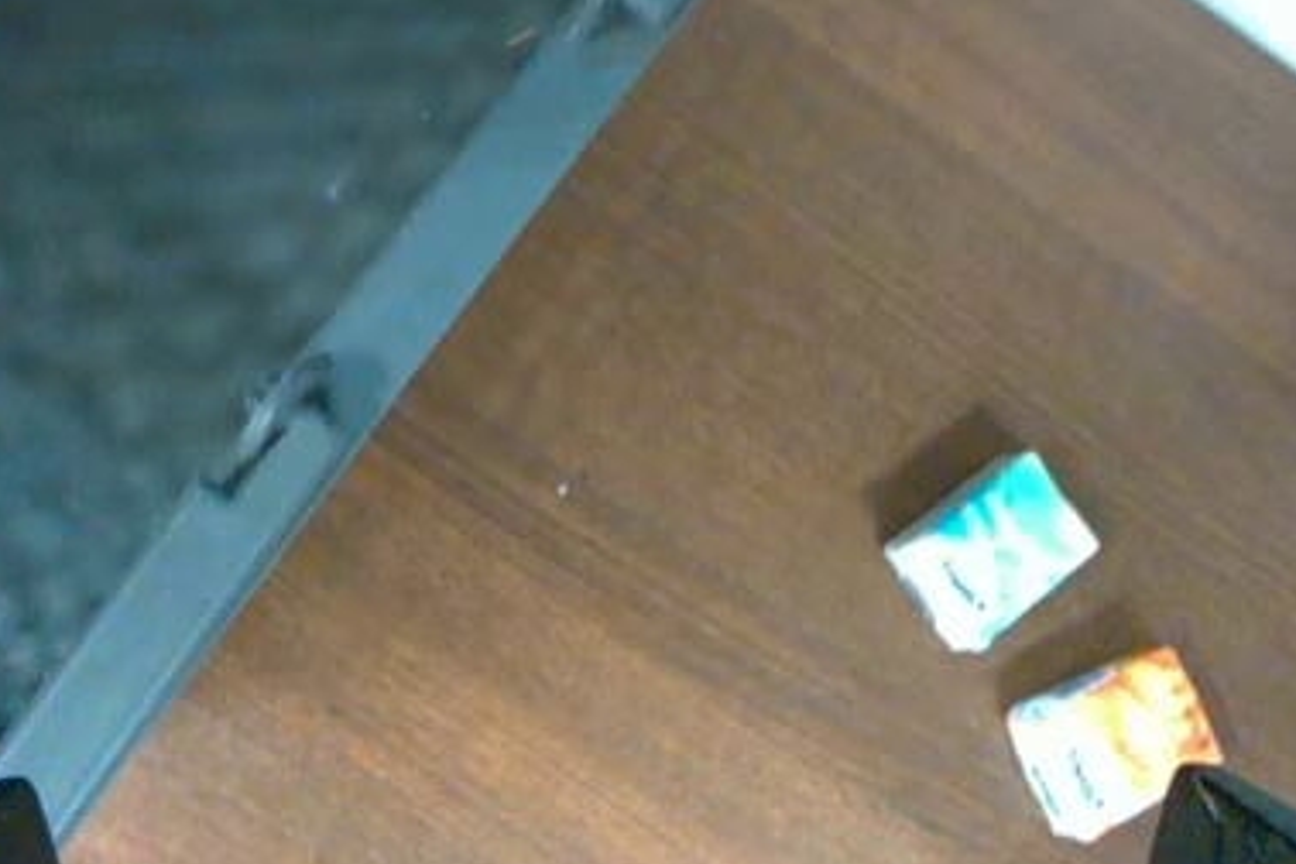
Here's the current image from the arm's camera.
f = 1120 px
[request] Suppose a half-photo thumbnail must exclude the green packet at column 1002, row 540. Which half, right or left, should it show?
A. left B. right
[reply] A
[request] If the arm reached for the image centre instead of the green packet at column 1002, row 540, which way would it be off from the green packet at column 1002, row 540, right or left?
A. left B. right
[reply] A
